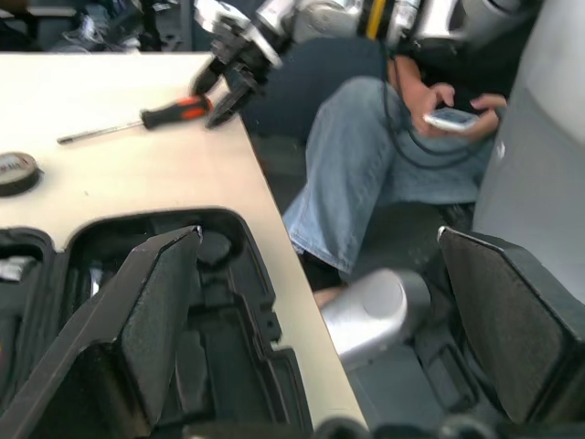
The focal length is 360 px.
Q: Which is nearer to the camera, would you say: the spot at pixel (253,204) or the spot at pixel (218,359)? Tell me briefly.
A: Looks like the spot at pixel (218,359).
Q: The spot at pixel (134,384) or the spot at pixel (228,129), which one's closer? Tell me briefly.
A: The spot at pixel (134,384), it seems.
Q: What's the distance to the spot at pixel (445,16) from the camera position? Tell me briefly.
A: 14.7 inches or so.
